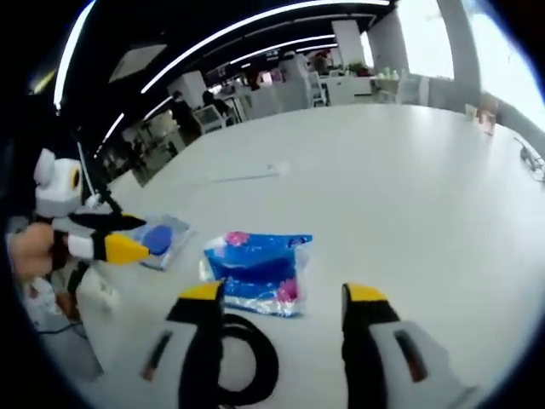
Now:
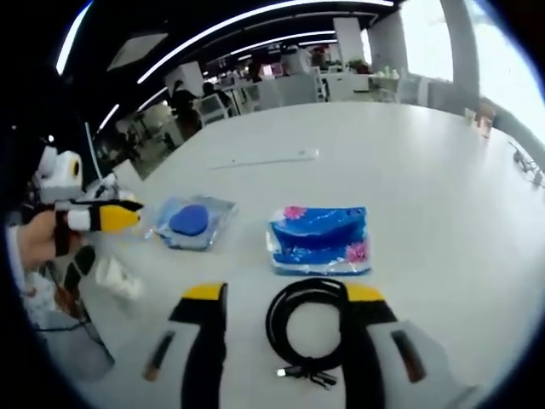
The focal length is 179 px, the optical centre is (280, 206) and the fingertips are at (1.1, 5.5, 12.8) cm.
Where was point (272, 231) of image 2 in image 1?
[207, 259]
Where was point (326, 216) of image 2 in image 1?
[268, 244]
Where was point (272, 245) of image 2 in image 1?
[204, 274]
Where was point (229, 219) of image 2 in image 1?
[184, 241]
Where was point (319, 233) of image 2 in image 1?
[246, 266]
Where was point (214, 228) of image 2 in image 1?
[168, 250]
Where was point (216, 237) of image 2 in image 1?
[170, 259]
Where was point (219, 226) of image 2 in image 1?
[173, 248]
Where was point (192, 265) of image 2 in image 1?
[152, 282]
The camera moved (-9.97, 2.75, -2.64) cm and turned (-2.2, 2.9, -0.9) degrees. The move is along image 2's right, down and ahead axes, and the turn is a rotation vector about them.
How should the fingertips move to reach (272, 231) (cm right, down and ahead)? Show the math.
In image 1: (207, 259)
Lens distortion: too large to triangulate
Estimated depth ≈ 24.1 cm
Right of the camera = (x - centre x) * depth / focal length = (272 - 280) * 24.1 / 179 = -1.1 cm
Down from the camera = (y - centre y) * depth / focal length = (231 - 206) * 24.1 / 179 = 3.4 cm
Offset = (right, down, depth) - fingertips = (-1.1, 3.4, 24.1) - (1.1, 5.5, 12.8) = (-2.2, -2.1, 11.3) cm
Would closing now pinch that exact spot? no
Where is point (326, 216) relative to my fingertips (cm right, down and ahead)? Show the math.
In image 1: (268, 244)
Lens distortion: small
With the camera's turn undone = (268, 244) rotated by (2.2, -2.9, 0.9) degrees = (258, 237)
Parallax in x = 258 - 326 = -68 px
Pixels from centre = 258 - 280 = -22 px
Depth = (focal length * move right - pixels from centre * move ahead) / parallax = (179 * (-9.97) - (-22) * (-2.64)) / (-68) = (-1784.63 - 58.08) / (-68) = -1842.71 / (-68) = 27.1 cm
Right of the camera ≈ 7.1 cm
Down from the camera ≈ 1.4 cm
Offset = (right, down, depth) - fingertips = (7.1, 1.4, 27.1) - (1.1, 5.5, 12.8) = (6.0, -4.1, 14.3) cm
Would closing now pinch that exact spot? no
